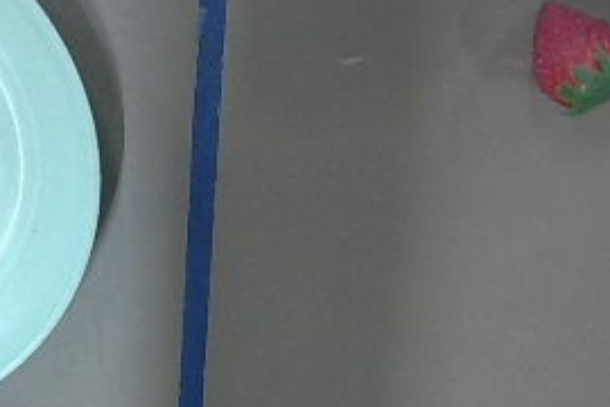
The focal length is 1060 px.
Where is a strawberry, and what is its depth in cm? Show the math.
Location: (581, 53)
Edge pixels: (582, 14), (582, 111)
Apparent size = 111 − 14 = 97 px
True size ≈ 3.3 cm
Depth = focal length × true size ÷ apparent size = 1060 × 3.3 ÷ 97 = 36.1 cm
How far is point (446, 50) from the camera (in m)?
0.378
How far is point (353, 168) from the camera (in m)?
0.393
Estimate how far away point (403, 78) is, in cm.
38.2
